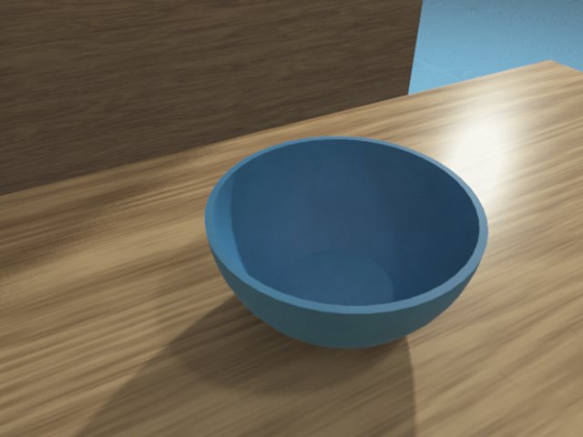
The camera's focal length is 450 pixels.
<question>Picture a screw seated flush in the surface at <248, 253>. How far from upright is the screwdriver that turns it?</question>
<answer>57°</answer>
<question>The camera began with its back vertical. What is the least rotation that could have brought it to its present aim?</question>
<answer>40°</answer>
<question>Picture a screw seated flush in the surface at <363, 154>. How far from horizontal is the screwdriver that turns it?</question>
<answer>7°</answer>
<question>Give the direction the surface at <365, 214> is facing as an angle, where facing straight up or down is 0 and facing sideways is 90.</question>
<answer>55°</answer>
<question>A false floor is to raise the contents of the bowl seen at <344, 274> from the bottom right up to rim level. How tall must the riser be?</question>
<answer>69 mm</answer>
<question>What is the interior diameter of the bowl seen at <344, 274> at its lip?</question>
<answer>144 mm</answer>
